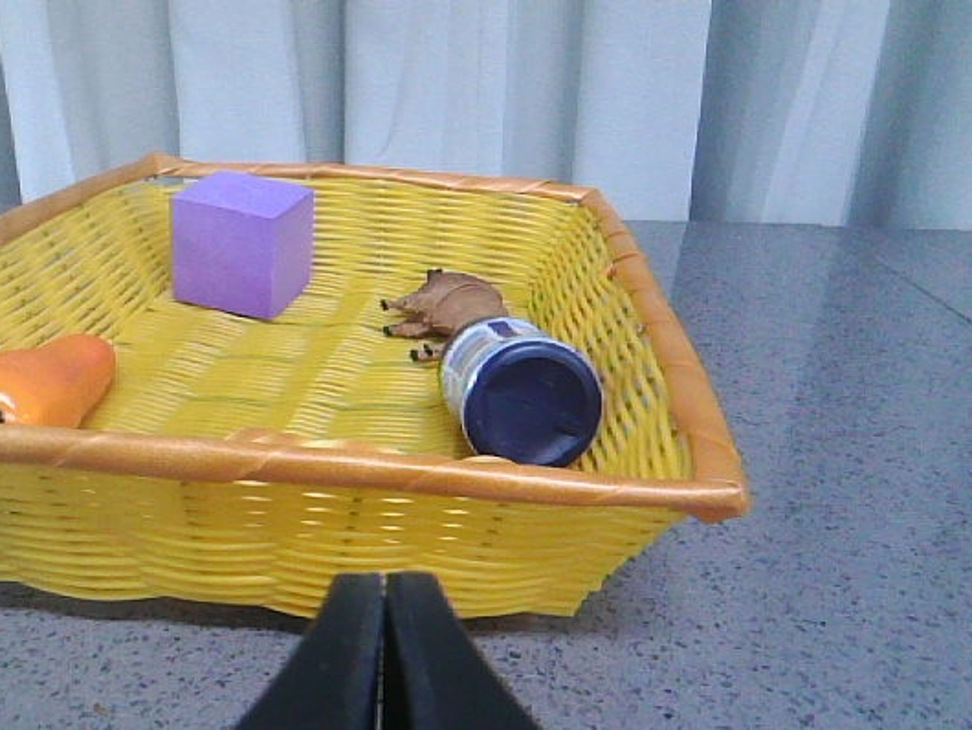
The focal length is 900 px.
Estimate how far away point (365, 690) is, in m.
0.083
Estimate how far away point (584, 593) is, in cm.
26.1
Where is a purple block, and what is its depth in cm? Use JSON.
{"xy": [244, 228], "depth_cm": 46.8}
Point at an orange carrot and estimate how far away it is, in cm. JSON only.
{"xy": [52, 384], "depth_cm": 33.3}
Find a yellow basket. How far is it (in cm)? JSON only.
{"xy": [255, 459], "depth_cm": 21.7}
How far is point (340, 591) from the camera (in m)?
0.105
